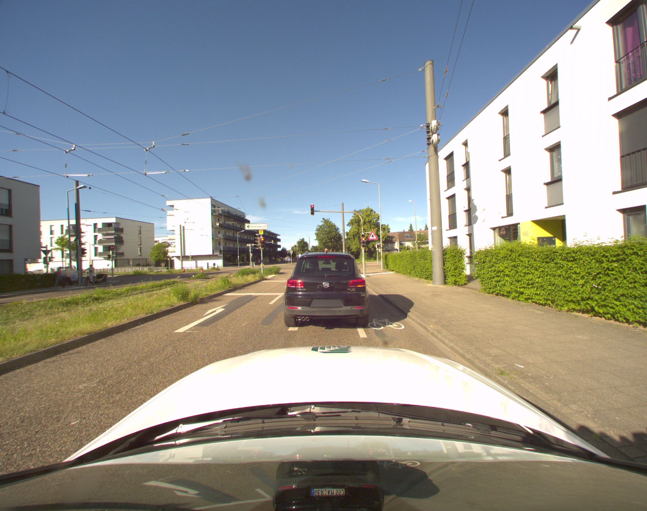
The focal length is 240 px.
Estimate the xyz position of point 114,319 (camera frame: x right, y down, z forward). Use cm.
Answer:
(-493, 149, 558)

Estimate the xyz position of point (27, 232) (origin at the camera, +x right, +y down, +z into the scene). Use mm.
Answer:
(-26214, -1862, 21121)

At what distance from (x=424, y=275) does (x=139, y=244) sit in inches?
3064

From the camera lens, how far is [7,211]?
65.6ft

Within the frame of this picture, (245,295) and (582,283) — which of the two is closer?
(582,283)

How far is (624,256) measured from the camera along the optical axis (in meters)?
4.25

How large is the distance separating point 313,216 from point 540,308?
1597 centimetres

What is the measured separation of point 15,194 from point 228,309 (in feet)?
90.7

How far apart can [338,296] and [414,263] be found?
1081 cm

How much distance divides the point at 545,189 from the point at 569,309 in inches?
251

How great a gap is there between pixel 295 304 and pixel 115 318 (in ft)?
14.9

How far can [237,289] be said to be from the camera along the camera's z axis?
11.9m

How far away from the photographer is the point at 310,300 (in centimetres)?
484

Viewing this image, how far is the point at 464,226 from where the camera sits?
1534 cm

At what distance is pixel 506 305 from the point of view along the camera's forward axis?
619cm

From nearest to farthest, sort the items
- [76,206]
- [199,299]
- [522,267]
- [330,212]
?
1. [522,267]
2. [199,299]
3. [330,212]
4. [76,206]

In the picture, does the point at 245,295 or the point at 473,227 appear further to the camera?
the point at 473,227

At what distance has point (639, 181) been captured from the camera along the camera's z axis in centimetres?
686

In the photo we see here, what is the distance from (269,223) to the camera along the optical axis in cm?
1975

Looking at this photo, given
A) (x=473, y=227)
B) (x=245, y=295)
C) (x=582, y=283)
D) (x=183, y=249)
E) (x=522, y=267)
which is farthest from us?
(x=183, y=249)

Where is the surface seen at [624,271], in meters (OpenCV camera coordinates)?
(5.25, 0.30, 4.29)

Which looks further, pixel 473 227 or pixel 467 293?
pixel 473 227

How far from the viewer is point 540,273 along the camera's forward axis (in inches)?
236
